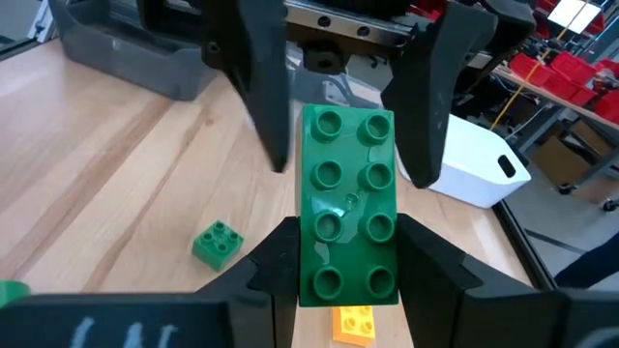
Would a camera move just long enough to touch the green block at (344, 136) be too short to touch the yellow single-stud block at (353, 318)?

yes

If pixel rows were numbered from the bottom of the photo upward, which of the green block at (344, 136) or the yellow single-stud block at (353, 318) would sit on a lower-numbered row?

the yellow single-stud block

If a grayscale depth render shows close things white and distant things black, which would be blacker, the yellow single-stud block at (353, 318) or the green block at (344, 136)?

the yellow single-stud block

